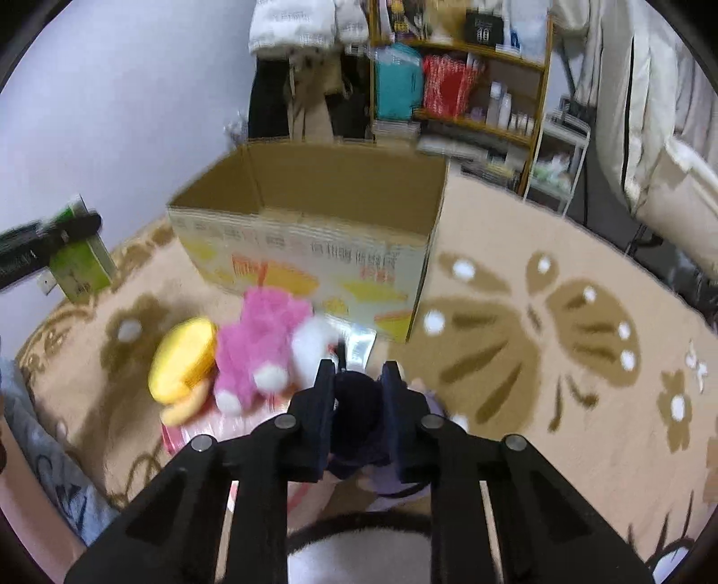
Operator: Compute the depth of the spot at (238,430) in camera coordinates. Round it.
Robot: about 17 centimetres
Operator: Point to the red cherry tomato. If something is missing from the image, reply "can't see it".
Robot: can't see it
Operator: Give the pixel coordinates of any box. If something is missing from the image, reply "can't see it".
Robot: (314,264)
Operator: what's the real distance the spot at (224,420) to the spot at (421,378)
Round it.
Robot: about 16 centimetres
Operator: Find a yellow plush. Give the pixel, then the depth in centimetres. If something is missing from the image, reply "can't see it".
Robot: (186,360), 18 centimetres
